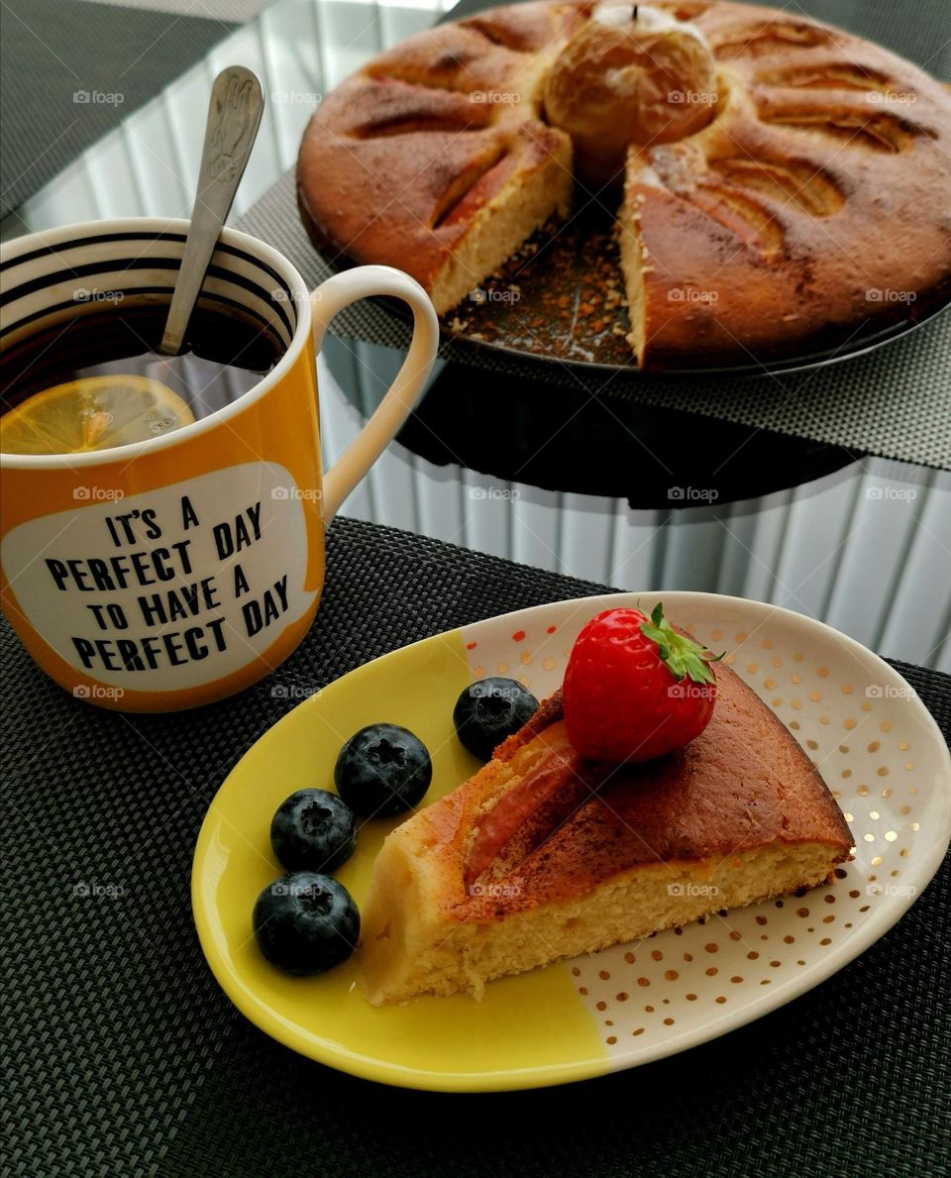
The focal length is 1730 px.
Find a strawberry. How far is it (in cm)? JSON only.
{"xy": [635, 687], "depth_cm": 33.8}
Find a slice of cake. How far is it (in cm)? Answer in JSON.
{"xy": [595, 849], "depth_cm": 34.9}
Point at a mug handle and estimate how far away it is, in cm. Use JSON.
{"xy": [404, 377], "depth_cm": 39.7}
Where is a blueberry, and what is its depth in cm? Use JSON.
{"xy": [305, 922], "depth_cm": 33.4}
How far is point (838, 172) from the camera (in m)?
0.531
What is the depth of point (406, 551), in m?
0.435
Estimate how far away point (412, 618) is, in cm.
41.7
